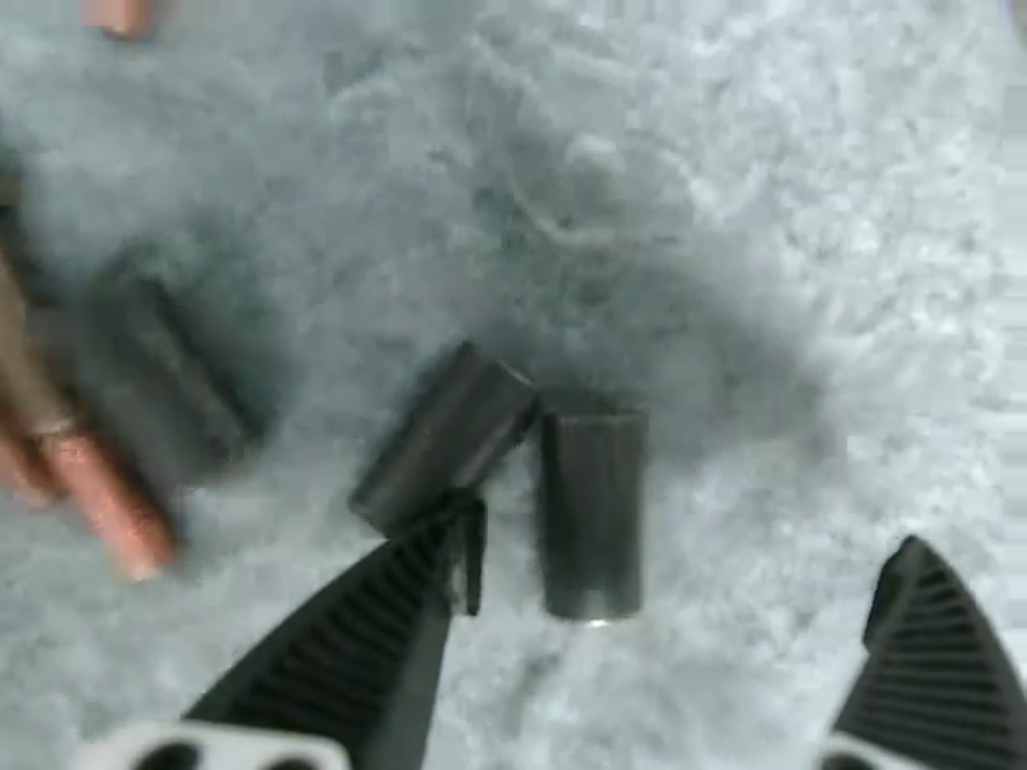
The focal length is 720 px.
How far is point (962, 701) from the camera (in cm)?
8.4
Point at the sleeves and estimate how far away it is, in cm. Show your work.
Pixel: (591, 510)
Edges: (588, 619), (594, 409)
Size in the image = √((594 - 588)² + (619 - 409)²) = 210 px
True size ≈ 3.5 cm
Distance from the camera = focal length · true size / size in the image = 720 · 3.5 / 210 = 12.0 cm
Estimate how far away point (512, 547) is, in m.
0.13
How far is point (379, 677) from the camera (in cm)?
8.6
